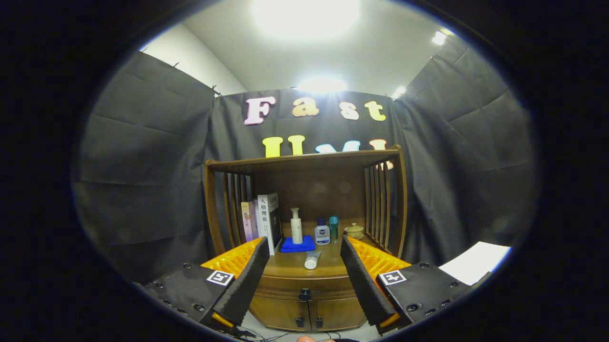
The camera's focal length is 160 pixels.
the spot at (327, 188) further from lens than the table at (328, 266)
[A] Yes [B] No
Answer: [A]
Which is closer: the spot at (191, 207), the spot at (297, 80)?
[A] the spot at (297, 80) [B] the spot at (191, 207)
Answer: [B]
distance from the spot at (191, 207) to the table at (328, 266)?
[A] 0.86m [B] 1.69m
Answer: [A]
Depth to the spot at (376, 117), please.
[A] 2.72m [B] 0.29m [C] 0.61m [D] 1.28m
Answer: [D]
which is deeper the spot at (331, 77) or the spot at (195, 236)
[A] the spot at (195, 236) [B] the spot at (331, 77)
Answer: [B]
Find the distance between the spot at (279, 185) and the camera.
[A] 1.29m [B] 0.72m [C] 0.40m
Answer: [B]
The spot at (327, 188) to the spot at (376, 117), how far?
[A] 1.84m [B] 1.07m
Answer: [B]
